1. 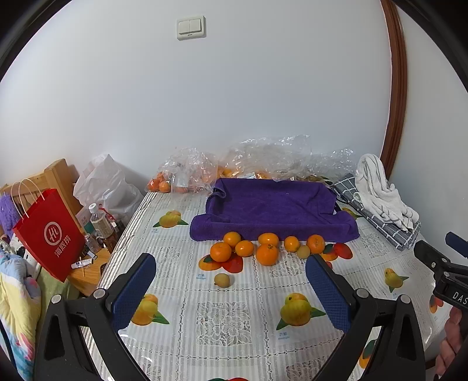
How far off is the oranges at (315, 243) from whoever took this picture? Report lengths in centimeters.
Approx. 32.4 cm.
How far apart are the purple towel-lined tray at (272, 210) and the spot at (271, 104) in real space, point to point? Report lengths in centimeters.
Approx. 33.7 cm.
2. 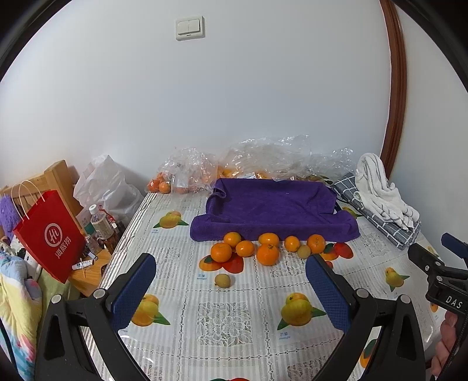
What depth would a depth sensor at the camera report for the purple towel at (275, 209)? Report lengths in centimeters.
Approx. 45.7 cm.
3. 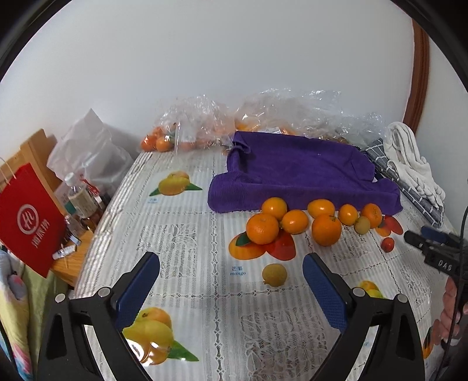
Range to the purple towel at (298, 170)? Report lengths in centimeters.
Approx. 33.3 cm.
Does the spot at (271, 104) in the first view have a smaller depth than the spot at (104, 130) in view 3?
No.
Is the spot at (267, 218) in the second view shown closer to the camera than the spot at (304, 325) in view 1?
No.
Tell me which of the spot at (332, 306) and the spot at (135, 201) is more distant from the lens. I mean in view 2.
The spot at (135, 201).
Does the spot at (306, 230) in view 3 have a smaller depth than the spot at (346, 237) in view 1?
Yes.
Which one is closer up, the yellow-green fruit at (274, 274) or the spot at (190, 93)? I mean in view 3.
The yellow-green fruit at (274, 274).
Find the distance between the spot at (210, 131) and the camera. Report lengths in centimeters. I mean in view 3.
Approx. 36.6 cm.
